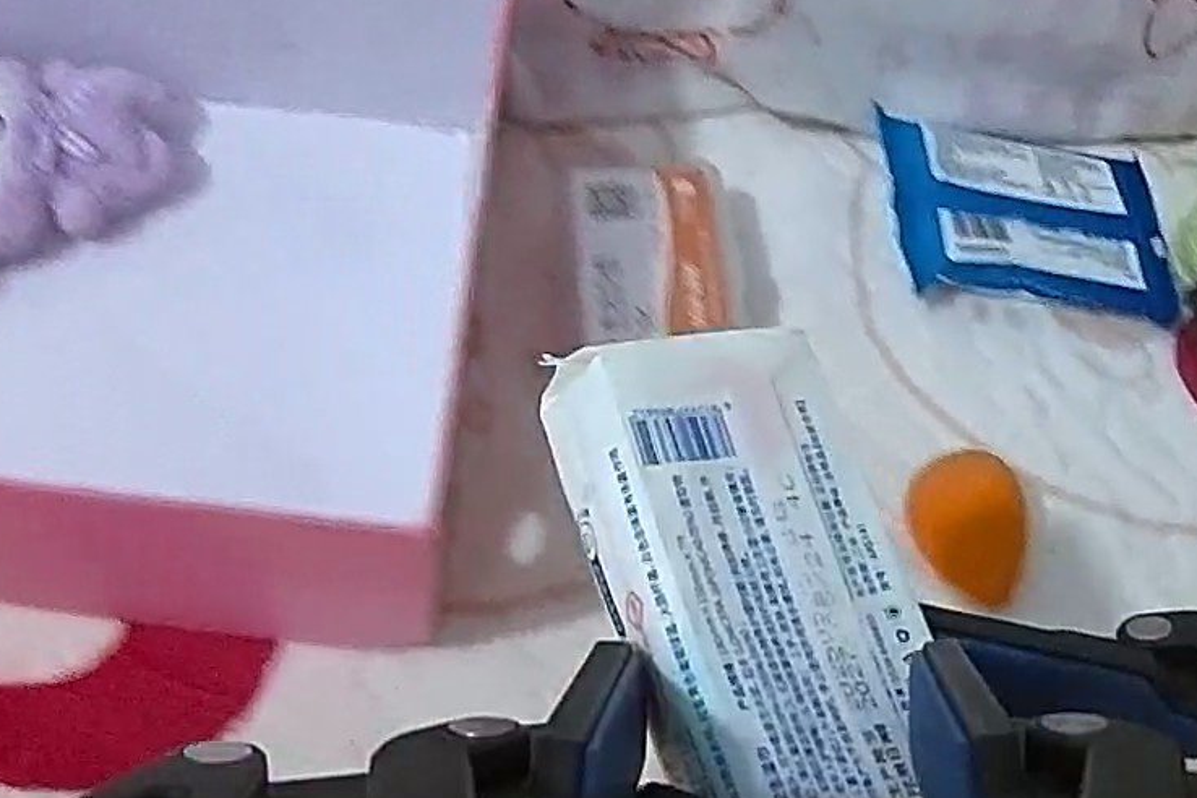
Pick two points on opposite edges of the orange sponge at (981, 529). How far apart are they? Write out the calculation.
True size: about 4.3 cm
Edge pixels: (903, 516), (1031, 538)
Apparent size = sqrt((1031 - 903)^2 + (538 - 516)^2) = 130 px
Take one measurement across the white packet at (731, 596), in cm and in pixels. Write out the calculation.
True size: about 3.9 cm
Edge pixels: (627, 636), (892, 535)
Apparent size = sqrt((892 - 627)^2 + (636 - 535)^2) = 284 px
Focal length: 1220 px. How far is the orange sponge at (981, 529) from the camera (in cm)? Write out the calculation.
Depth = focal length * true size / apparent size = 1220 * 4.3 / 130 = 40.4 cm
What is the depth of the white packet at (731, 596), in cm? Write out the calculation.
Depth = focal length * true size / apparent size = 1220 * 3.9 / 284 = 16.8 cm
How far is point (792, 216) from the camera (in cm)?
45.6
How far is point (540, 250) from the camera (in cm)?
42.7
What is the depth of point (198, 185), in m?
0.400
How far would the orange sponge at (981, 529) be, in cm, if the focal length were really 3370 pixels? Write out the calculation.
Depth = focal length * true size / apparent size = 3370 * 4.3 / 130 = 111.5 cm
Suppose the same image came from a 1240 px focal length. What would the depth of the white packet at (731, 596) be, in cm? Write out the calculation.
Depth = focal length * true size / apparent size = 1240 * 3.9 / 284 = 17.0 cm
